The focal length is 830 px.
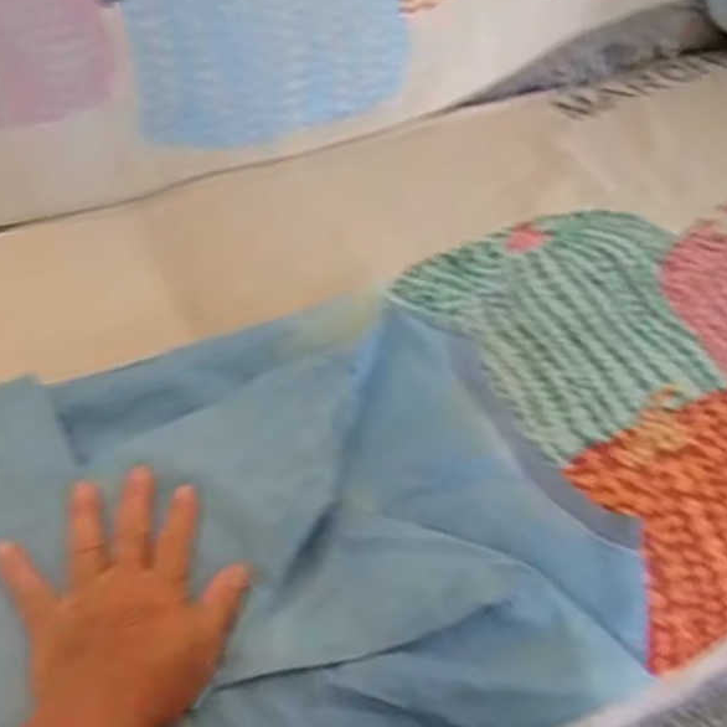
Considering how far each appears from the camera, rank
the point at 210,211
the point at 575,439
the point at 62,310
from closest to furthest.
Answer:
the point at 575,439 < the point at 62,310 < the point at 210,211

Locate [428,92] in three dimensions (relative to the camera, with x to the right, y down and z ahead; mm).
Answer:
(68, -284, 884)

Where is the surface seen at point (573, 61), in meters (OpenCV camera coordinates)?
(0.238, -0.342, 0.959)

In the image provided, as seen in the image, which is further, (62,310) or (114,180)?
(114,180)

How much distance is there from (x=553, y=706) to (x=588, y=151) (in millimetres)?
566

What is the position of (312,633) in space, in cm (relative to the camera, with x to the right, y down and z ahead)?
(-3.1, 16.1, 48.6)

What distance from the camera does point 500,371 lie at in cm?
63.8

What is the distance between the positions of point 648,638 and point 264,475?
0.266 meters

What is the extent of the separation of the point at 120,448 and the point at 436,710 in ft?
0.841

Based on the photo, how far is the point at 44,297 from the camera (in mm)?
697

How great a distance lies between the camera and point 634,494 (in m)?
0.566

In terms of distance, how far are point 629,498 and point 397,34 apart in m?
0.531

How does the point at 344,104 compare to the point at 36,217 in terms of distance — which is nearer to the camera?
the point at 36,217

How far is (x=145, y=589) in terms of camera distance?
1.530 ft

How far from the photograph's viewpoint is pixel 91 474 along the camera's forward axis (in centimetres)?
52.3

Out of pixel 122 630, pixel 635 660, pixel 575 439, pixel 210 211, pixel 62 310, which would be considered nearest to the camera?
pixel 122 630

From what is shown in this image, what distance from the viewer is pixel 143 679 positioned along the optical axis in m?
0.415

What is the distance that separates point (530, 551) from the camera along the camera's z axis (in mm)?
523

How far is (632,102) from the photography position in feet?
3.005

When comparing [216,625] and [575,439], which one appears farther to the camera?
[575,439]

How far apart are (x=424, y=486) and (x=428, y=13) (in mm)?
525

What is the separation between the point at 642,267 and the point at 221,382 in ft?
1.231

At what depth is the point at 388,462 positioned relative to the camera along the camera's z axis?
56.0 centimetres
